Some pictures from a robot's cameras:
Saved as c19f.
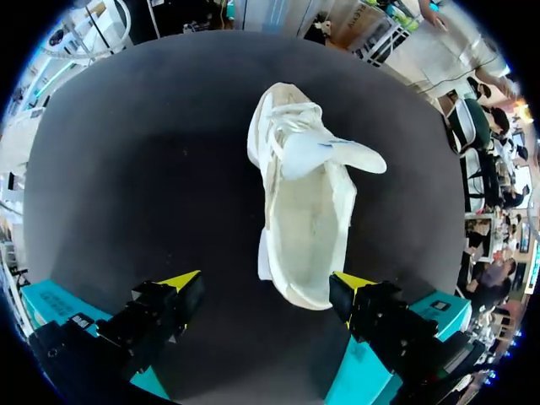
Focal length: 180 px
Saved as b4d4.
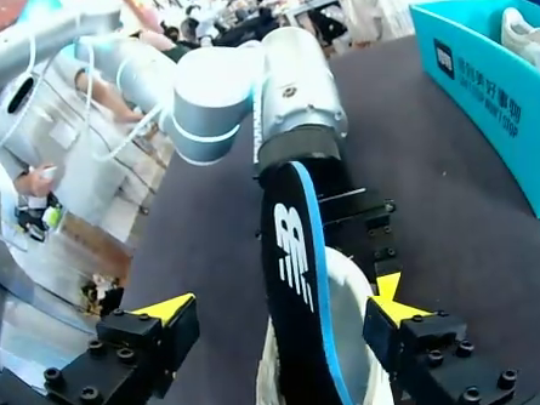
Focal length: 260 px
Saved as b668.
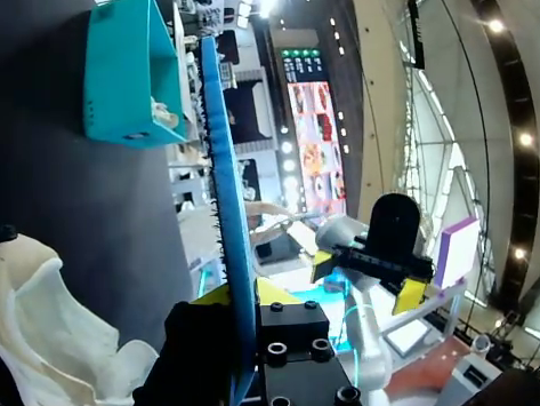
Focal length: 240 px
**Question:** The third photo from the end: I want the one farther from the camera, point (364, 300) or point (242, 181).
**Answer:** Point (242, 181)

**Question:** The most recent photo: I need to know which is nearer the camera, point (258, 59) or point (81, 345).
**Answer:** Point (81, 345)

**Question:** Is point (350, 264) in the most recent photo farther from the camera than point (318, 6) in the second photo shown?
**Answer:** Nope

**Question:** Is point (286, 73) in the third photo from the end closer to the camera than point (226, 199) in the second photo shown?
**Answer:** Yep

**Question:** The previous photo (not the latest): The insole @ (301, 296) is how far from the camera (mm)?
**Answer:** 122 millimeters

